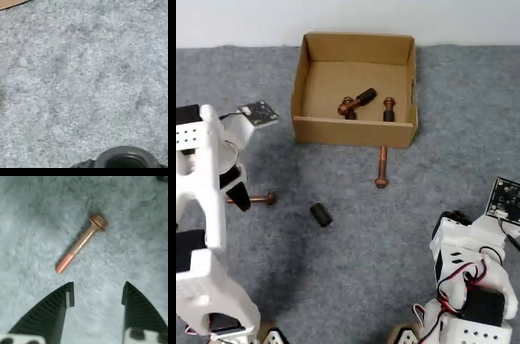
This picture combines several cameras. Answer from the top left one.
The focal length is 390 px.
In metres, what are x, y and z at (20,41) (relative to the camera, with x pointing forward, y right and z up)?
(0.269, -0.041, 0.027)

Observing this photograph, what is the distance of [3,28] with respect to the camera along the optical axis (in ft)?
0.909

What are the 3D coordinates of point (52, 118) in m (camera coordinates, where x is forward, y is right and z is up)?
(0.239, -0.019, -0.021)

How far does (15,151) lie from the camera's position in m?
0.237

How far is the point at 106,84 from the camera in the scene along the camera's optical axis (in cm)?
23.8

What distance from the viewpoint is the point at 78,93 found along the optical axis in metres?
0.241

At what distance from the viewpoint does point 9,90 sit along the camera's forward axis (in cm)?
25.5

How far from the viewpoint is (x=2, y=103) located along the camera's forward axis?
0.829 ft

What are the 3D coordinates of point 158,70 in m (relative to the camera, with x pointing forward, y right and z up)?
(0.232, 0.044, 0.008)

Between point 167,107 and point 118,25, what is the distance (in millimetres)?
65

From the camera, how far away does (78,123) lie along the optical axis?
233 mm

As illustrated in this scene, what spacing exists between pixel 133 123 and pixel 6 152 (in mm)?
77

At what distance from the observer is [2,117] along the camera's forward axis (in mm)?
249

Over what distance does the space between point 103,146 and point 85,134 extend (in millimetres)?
14

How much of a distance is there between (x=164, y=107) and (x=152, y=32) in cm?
5.1

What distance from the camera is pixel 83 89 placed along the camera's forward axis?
0.241m
